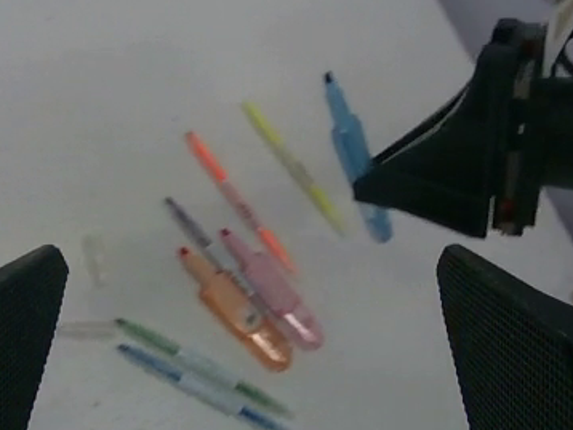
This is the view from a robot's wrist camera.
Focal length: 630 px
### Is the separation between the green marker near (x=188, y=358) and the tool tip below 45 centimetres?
yep

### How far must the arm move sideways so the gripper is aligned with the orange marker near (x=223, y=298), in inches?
1.1 inches to the left, more or less.

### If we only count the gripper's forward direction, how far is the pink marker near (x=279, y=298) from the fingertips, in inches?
It's 6.5 inches.

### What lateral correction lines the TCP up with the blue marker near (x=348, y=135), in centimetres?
5.0 centimetres to the right or so.

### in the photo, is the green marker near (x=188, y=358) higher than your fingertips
Nope.

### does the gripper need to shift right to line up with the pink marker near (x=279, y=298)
yep

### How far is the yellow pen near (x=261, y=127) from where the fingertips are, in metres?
About 0.389 metres.

